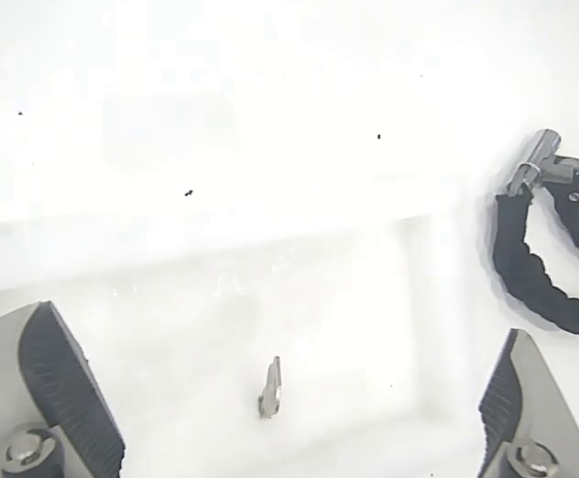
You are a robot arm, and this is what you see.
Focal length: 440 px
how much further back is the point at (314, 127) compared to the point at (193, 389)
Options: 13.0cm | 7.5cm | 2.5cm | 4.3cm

4.3cm

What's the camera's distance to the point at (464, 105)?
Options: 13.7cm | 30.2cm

30.2cm

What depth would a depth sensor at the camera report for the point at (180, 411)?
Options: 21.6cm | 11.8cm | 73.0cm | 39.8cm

21.6cm

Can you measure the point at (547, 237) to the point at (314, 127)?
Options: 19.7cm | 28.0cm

19.7cm

